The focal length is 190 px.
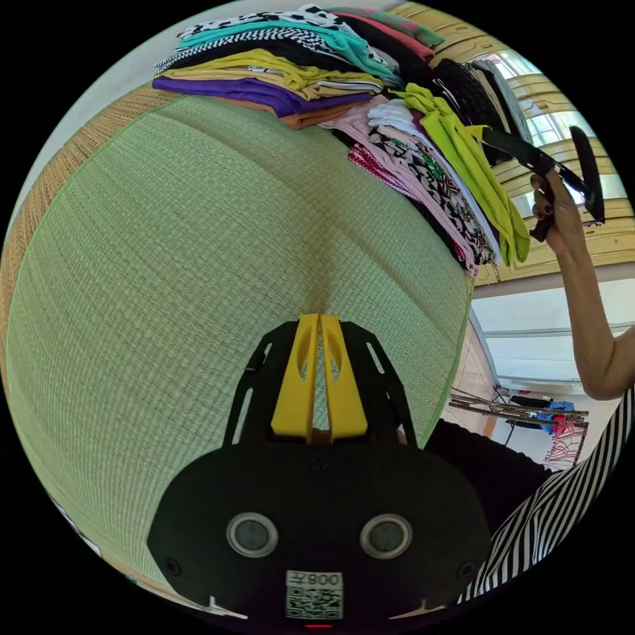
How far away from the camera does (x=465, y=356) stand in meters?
1.55

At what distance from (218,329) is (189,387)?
0.06 metres

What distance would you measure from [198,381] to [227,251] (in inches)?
4.60

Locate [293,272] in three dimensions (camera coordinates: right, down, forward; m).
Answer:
(-0.025, -0.049, 0.176)

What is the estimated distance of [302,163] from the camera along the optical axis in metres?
0.19

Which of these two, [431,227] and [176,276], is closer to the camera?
[176,276]

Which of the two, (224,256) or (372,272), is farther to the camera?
(372,272)

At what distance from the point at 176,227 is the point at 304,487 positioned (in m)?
0.20

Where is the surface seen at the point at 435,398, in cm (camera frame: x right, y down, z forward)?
(19.2, 12.4, 25.7)

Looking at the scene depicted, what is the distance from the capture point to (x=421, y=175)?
22.1cm

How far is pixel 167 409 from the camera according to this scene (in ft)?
0.38

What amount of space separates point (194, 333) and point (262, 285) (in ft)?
0.24

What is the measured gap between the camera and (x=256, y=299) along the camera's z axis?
0.524ft

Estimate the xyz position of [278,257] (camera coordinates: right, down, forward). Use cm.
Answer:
(-3.9, -6.3, 17.0)

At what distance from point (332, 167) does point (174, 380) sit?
1.022 feet

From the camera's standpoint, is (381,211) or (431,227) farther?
(431,227)

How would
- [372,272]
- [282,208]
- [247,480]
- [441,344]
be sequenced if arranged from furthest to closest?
[441,344] > [372,272] > [282,208] > [247,480]

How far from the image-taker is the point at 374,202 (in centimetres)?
23.4

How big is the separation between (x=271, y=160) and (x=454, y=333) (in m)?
0.40

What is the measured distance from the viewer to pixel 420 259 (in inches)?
10.51

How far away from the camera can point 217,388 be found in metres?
0.14

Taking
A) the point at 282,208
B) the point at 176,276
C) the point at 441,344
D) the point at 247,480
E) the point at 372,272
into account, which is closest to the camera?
the point at 247,480

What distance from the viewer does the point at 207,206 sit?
0.14 meters
